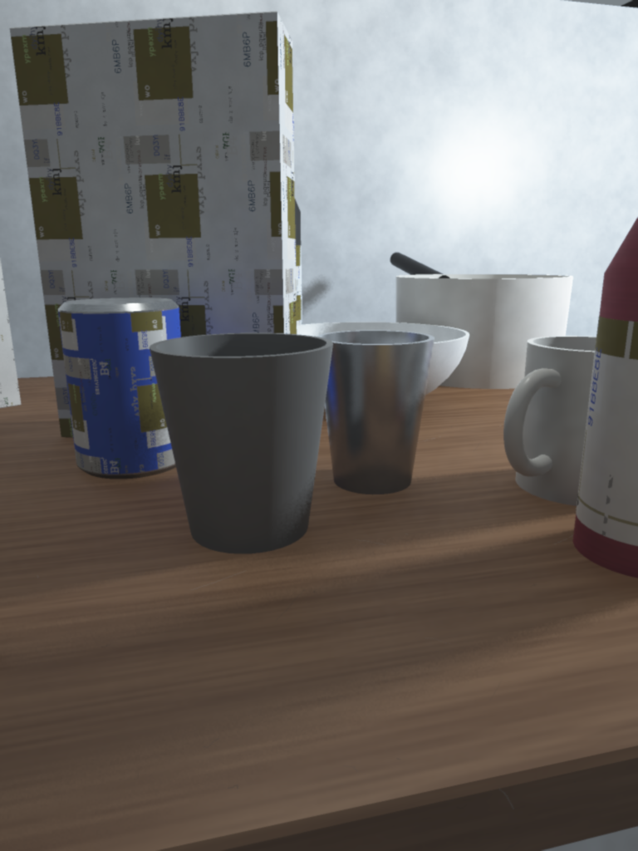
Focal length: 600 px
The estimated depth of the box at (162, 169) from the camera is 41 cm.
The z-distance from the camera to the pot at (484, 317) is 62 cm.
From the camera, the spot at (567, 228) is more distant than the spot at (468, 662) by 91 cm.
